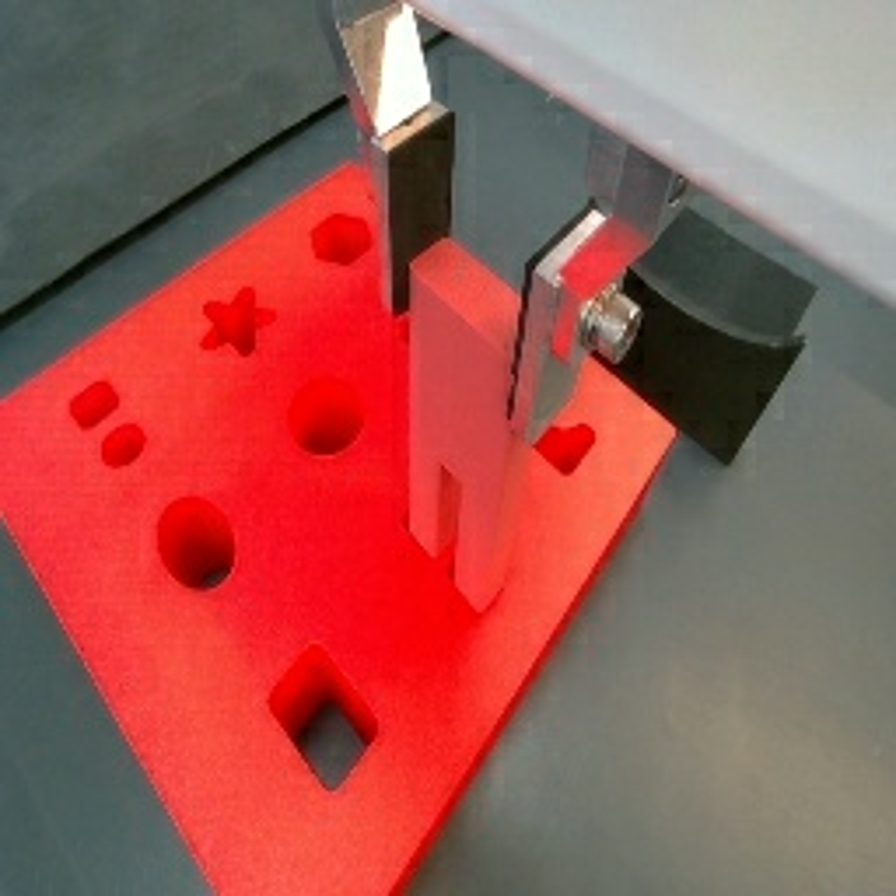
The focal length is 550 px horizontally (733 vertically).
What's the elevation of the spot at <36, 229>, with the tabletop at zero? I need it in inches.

Its height is 0.9 in.

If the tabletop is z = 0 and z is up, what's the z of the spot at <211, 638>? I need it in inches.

It's 2.0 in up.

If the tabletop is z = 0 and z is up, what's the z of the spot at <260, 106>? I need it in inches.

Its height is 0.8 in.

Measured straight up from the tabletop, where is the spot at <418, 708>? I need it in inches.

It's 1.9 in up.

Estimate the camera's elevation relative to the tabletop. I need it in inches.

It's 9.6 in up.

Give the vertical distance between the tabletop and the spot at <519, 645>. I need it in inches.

Its height is 1.9 in.

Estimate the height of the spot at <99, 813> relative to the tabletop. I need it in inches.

Its height is 0.0 in.

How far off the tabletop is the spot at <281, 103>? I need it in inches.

Its height is 0.7 in.

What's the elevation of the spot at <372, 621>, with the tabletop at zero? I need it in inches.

Its height is 2.0 in.

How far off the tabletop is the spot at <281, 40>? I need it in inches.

It's 1.7 in up.

